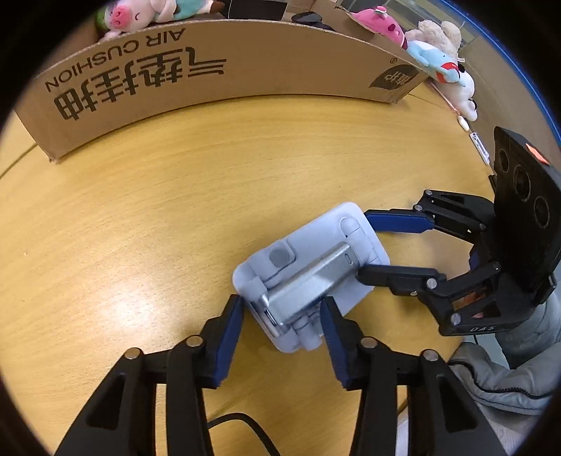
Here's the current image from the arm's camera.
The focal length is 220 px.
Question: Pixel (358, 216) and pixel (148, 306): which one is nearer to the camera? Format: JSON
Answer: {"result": "pixel (148, 306)"}

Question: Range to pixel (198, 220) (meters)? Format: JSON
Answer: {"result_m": 0.131}

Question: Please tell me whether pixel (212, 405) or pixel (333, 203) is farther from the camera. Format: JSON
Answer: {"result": "pixel (333, 203)"}

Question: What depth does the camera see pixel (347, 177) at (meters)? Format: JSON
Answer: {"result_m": 0.177}

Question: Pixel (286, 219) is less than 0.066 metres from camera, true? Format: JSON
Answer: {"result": false}

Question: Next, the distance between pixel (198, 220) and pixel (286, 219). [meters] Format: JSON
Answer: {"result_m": 0.060}

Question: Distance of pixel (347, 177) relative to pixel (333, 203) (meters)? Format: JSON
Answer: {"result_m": 0.034}

